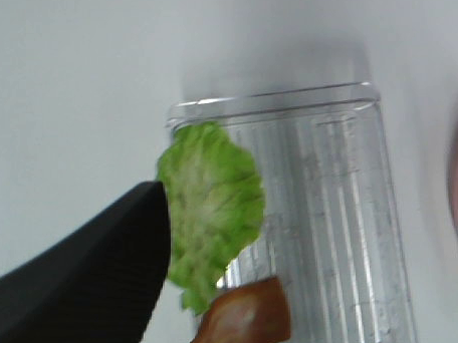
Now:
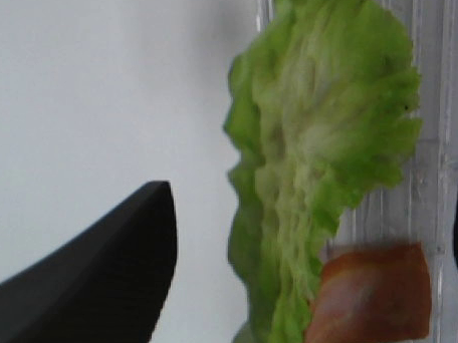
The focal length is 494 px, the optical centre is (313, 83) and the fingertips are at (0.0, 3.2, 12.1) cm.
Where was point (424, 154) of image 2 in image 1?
[271, 223]
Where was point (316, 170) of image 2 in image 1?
[209, 231]
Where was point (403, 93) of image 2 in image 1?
[253, 188]
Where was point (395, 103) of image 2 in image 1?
[249, 194]
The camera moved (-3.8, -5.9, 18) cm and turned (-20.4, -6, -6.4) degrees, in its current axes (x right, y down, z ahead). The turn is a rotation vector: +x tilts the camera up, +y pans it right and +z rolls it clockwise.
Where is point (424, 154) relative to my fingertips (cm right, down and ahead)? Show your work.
Match in image 1: (271, 223)
Lens distortion: small
Without the rotation = (271, 223) rotated by (20.4, 6, 6.4) degrees = (319, 41)
Disparity in y = 41 - 154 = -113 px
Pixels from centre = 41 - 83 = -42 px
Depth = (focal length * move down - pixels from centre * move ahead) / disparity = (494 * (-5.9) - (-42) * 18) / (-113) = (-2914.6 - (-756)) / (-113) = -2158.6 / (-113) = 19.1 cm
Right of the camera = (x - centre x) * depth / focal length = (424 - 313) * 19.1 / 494 = 4.3 cm
Down from the camera = (y - centre y) * depth / focal length = (154 - 83) * 19.1 / 494 = 2.7 cm
Offset = (right, down, depth) - fingertips = (4.3, 2.7, 19.1) - (0.0, 3.2, 12.1) = (4.3, -0.5, 7.0) cm
Would the fingertips close on that exact spot? no
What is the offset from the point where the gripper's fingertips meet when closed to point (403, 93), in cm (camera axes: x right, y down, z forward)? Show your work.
Match in image 1: (253, 188)
Lens distortion: small
Without the rotation = (253, 188) rotated by (20.4, 6, 6.4) degrees = (304, 6)
Disparity in x = 304 - 403 = -99 px
Pixels from centre = 304 - 313 = -9 px
Depth = (focal length * move right - pixels from centre * move ahead) / disparity = (494 * (-3.8) - (-9) * 18) / (-99) = (-1877.2 - (-162)) / (-99) = -1715.2 / (-99) = 17.3 cm
Right of the camera = (x - centre x) * depth / focal length = (403 - 313) * 17.3 / 494 = 3.2 cm
Down from the camera = (y - centre y) * depth / focal length = (93 - 83) * 17.3 / 494 = 0.4 cm
Offset = (right, down, depth) - fingertips = (3.2, 0.4, 17.3) - (0.0, 3.2, 12.1) = (3.2, -2.8, 5.2) cm
Would the fingertips close on that exact spot? no
